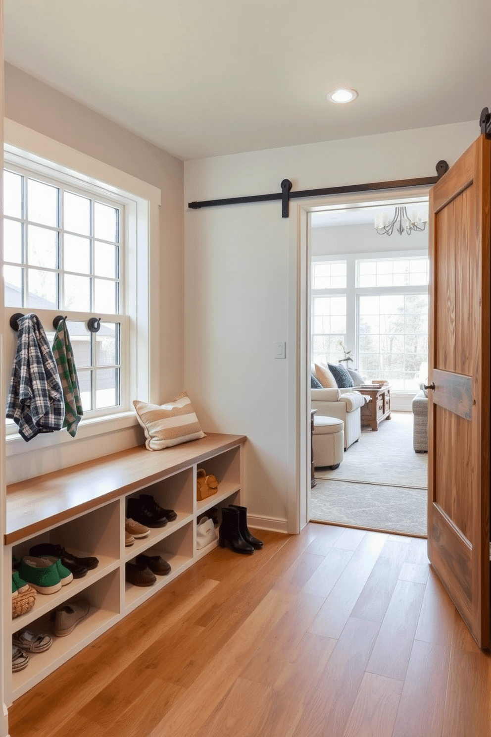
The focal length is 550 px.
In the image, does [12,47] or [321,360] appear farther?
[321,360]

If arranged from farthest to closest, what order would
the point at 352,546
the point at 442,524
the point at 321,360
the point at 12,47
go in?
the point at 321,360
the point at 352,546
the point at 442,524
the point at 12,47

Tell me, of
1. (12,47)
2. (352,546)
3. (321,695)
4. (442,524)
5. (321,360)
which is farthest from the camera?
(321,360)

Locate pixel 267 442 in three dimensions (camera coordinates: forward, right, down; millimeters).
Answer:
(3508, 142, 472)

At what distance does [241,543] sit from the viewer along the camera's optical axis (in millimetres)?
3150

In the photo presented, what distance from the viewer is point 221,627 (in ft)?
7.55

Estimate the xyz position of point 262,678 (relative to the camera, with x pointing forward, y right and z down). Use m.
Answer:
(1.94, 0.06, 1.10)

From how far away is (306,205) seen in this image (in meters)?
3.36

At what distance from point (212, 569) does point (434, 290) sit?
1866 millimetres

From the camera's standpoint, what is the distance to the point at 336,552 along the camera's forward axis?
10.2 ft

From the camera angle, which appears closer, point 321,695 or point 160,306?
point 321,695

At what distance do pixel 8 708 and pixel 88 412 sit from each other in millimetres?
1483

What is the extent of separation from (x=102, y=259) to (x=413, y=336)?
6304mm

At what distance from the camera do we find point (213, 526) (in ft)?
10.5

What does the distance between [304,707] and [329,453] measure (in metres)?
3.29

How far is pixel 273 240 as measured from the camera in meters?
3.44

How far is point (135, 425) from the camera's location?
3.20 meters

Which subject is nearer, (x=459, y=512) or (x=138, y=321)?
(x=459, y=512)

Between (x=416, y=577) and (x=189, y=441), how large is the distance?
1458mm

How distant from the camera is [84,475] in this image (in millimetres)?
2535

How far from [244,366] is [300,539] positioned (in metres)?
1.13

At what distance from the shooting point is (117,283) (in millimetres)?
3266

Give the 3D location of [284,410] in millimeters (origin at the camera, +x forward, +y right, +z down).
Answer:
(3447, 249, 267)
